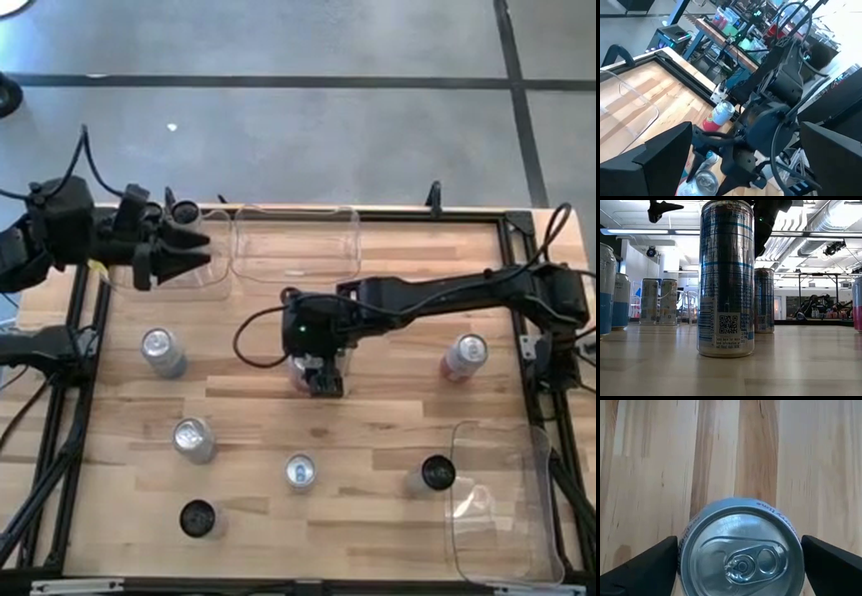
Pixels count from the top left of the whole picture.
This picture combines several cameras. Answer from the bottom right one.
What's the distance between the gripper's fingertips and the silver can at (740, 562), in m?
0.017 meters.

